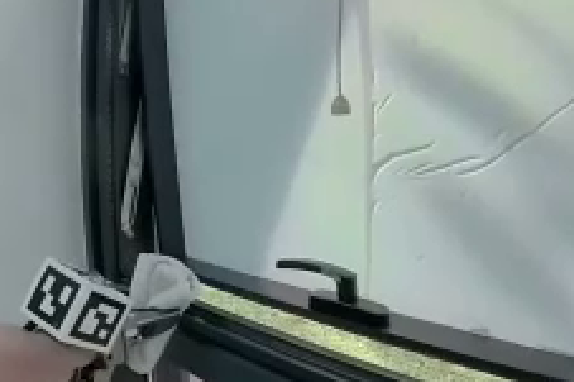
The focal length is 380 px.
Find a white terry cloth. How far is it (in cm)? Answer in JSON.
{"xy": [160, 289], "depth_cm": 48.5}
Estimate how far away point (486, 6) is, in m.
0.308
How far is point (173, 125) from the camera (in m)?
0.641
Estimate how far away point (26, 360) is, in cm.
33.5
